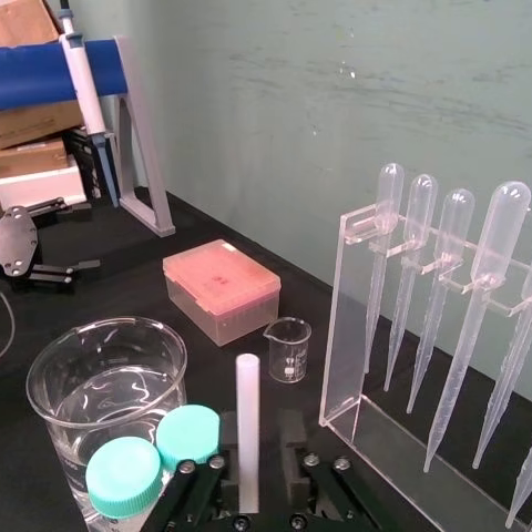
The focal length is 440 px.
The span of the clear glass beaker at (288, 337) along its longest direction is 6cm.
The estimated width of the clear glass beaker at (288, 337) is 3cm.
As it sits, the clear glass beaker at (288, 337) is 5cm tall.
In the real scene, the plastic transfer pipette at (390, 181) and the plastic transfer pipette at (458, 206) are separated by 5cm, point to point.
